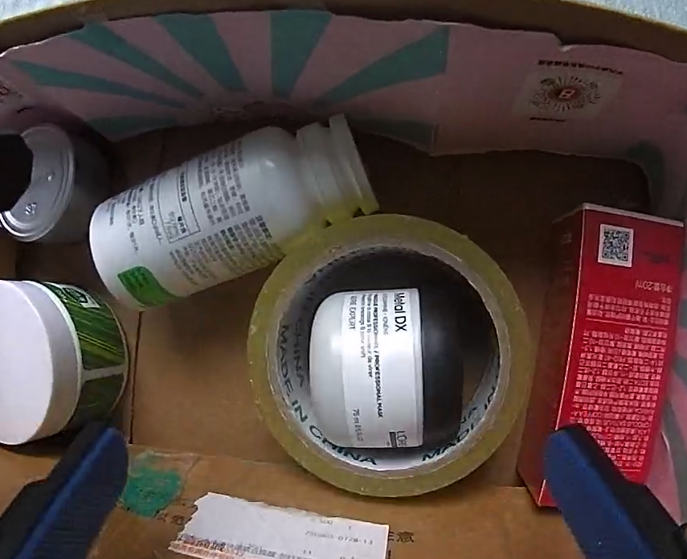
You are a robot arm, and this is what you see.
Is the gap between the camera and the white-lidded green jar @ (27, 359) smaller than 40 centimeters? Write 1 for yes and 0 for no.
1
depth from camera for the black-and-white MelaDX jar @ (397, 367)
14.5 centimeters
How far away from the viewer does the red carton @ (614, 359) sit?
14.5 centimeters
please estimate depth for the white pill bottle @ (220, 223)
16.2 centimeters
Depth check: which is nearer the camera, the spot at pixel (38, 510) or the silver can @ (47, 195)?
the spot at pixel (38, 510)
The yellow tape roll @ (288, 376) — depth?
16.8 centimeters
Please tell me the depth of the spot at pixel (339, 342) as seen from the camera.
15.0 centimeters
